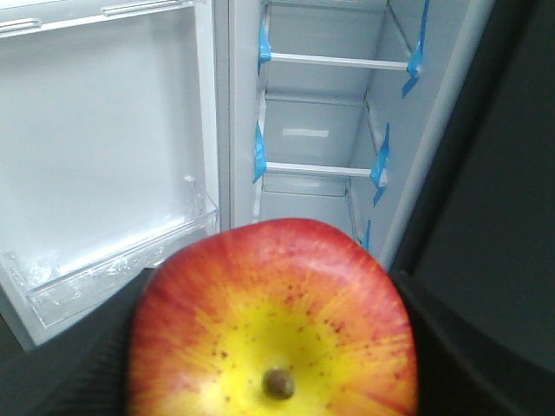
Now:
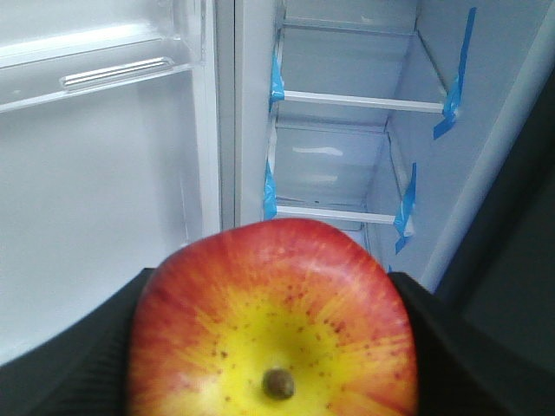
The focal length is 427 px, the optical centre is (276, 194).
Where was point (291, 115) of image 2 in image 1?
[279, 87]
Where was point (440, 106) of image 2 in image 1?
[406, 64]
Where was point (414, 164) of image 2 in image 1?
[387, 123]
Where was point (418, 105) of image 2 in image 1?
[386, 63]
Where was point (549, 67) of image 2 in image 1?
[486, 19]
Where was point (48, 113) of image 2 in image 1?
[82, 46]
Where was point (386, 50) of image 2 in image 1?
[362, 25]
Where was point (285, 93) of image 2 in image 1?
[272, 54]
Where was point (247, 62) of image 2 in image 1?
[237, 18]
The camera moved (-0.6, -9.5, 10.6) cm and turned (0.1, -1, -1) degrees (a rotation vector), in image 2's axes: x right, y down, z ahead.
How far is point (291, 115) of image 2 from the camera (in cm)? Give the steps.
Same point in image 1: (279, 87)
Lens distortion: small
With the camera's turn undone = (279, 87) rotated by (-0.1, 1, 1) degrees = (288, 88)
Parallax in y = 88 − 115 = -27 px
Pixels from centre = 88 − 194 = -106 px
Depth = (focal length × move down − pixels from centre × move ahead) / parallax = (427 × (-9.5) − (-106) × 10.6) / (-27) = (-4056.5 − (-1123.6)) / (-27) = -2932.9 / (-27) = 108.6 cm
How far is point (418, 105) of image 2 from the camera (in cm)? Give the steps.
Same point in image 1: (386, 63)
Lens distortion: small
With the camera's turn undone = (386, 63) rotated by (-0.1, 1, 1) degrees = (396, 65)
Parallax in y = 65 − 105 = -40 px
Pixels from centre = 65 − 194 = -129 px
Depth = (focal length × move down − pixels from centre × move ahead) / parallax = (427 × (-9.5) − (-129) × 10.6) / (-40) = (-4056.5 − (-1367.4)) / (-40) = -2689.1 / (-40) = 67.2 cm
